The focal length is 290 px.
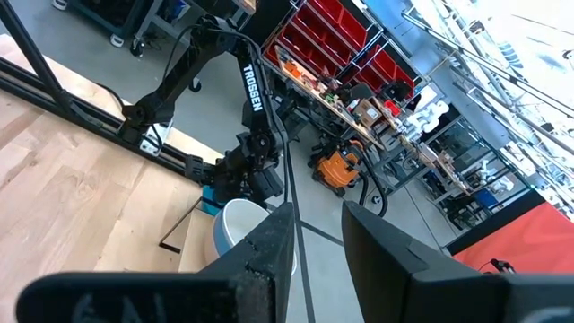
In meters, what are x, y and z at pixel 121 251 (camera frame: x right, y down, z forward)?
(-0.332, 0.175, 0.575)

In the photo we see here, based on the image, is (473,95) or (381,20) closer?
(381,20)

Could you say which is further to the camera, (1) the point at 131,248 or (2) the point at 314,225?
(2) the point at 314,225

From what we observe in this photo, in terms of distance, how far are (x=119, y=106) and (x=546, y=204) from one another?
511.5cm

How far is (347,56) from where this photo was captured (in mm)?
4373

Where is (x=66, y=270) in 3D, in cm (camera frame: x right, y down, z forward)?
(-37.9, 18.3, 49.2)

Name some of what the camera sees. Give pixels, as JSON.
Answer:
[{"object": "pale bowl", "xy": [251, 229]}]

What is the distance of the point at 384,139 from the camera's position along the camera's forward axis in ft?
12.494

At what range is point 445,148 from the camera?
570.3 centimetres

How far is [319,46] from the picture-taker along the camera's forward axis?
164.66 inches

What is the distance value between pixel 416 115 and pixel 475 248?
2.492 meters

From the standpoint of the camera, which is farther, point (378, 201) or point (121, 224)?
point (378, 201)

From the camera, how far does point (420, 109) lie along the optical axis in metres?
3.462

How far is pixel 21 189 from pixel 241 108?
10.141 feet

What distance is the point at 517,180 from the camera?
198.79 inches

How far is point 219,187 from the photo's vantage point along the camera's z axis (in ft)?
2.147

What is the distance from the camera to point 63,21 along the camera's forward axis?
2.315 m

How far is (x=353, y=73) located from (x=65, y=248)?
4.703 metres
